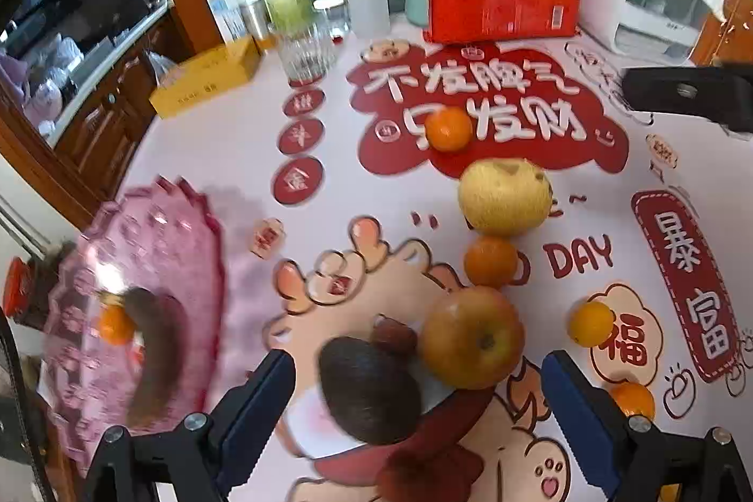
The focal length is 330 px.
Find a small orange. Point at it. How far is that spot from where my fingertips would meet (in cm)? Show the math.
Where the fingertips would meet: at (413, 350), depth ≈ 13.1 cm
Small orange: at (491, 257), depth ≈ 22.4 cm
Ahead = object depth − fingertip depth = 22.4 − 13.1 = 9.3 cm
Right of the fingertips ≈ 5.4 cm
Down from the fingertips ≈ -4.0 cm
Straight-line distance = √(ahead² + right² + down²) = √(9.3² + 5.4² + (-4.0)²) = 11.5 cm
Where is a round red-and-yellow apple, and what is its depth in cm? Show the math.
Pixel: (474, 335)
Opposite edges: (436, 376), (509, 302)
Apparent size = √((509 − 436)² + (376 − 302)²) = 104 px
Physical size ≈ 6.0 cm
Depth = focal length × physical size / apparent size = 330 × 6.0 / 104 = 19.0 cm
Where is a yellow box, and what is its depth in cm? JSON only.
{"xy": [224, 67], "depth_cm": 35.9}
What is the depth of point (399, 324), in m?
0.215
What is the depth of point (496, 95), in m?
0.348
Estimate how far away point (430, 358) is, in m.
0.184
